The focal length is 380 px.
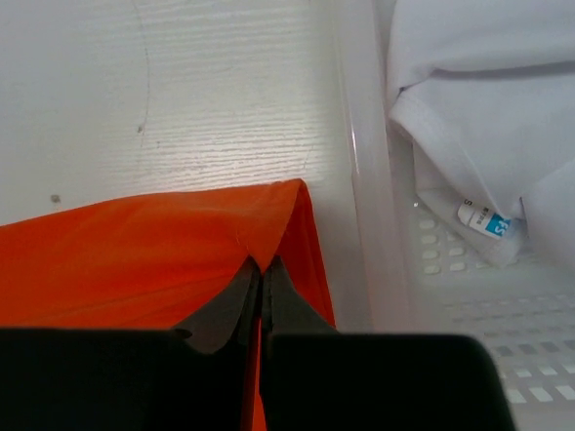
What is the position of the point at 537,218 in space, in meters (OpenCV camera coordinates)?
(0.119, 0.002, 0.182)

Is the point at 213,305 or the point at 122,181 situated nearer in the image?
the point at 213,305

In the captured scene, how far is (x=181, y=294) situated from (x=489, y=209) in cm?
17.5

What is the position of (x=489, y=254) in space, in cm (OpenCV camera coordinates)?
(11.3, 2.2, 21.5)

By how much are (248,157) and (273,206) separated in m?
0.041

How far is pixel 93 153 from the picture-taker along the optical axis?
245 mm

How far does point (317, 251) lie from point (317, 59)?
117 millimetres

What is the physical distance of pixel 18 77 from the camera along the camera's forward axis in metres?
0.244

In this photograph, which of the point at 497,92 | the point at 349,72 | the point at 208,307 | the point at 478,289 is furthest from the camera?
the point at 478,289

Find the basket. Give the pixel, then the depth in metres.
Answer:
(364, 158), 0.145 metres

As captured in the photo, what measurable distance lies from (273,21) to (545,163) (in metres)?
0.169

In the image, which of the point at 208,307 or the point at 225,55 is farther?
the point at 225,55

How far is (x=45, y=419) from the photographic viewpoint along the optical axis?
0.094 ft

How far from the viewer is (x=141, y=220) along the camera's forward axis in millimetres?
228

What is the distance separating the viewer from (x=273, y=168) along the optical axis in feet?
0.792

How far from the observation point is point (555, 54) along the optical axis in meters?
0.151

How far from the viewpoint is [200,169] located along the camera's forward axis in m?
0.243

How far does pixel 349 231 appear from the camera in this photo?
242 mm
